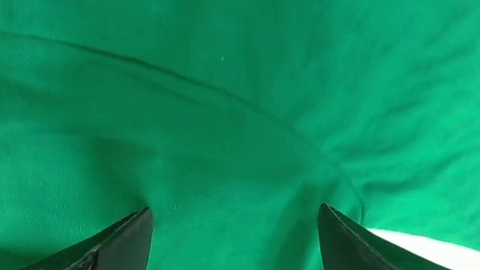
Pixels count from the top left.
The green cloth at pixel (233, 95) is located 5.1 centimetres from the end effector's fingertips.
